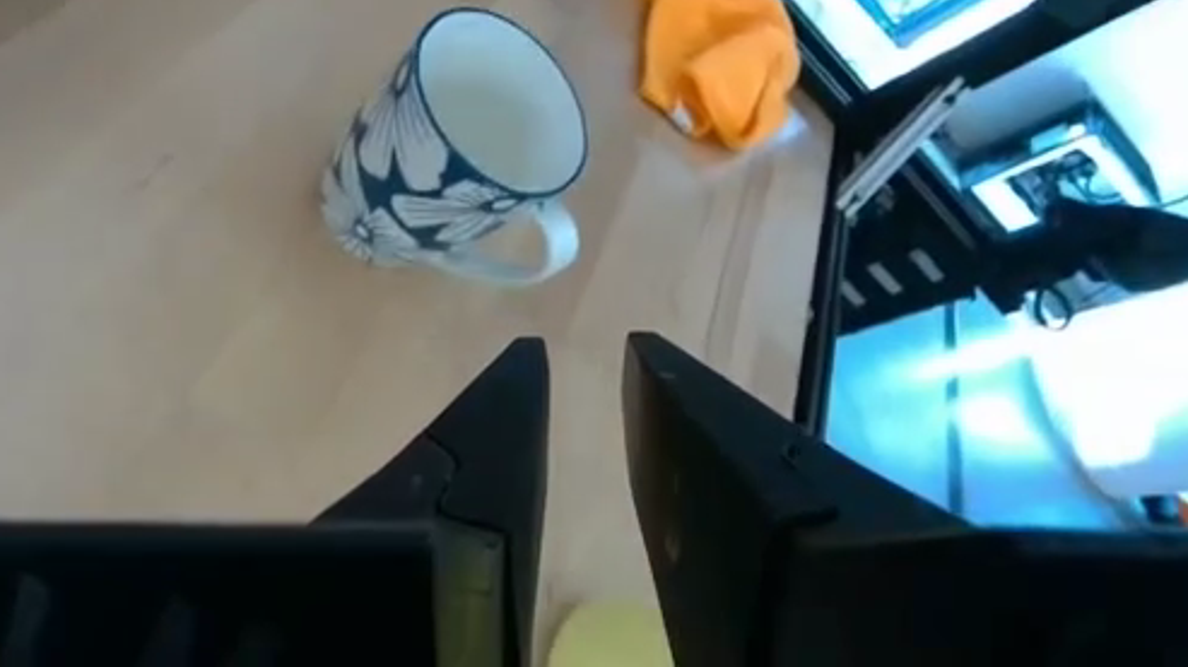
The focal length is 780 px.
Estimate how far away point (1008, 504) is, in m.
2.487
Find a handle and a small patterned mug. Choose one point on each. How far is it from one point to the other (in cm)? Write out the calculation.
Handle: at (555, 217), depth ≈ 30.7 cm
Small patterned mug: at (459, 160), depth ≈ 28.2 cm
Gap in the image plane ≈ 4.2 cm
Depth gap = 30.7 − 28.2 = 2.5 cm
Distance = √(gap in the image plane² + depth gap²) = √(4.2² + 2.5²) = 4.9 cm
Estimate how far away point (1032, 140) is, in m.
3.422
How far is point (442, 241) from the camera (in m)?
0.324
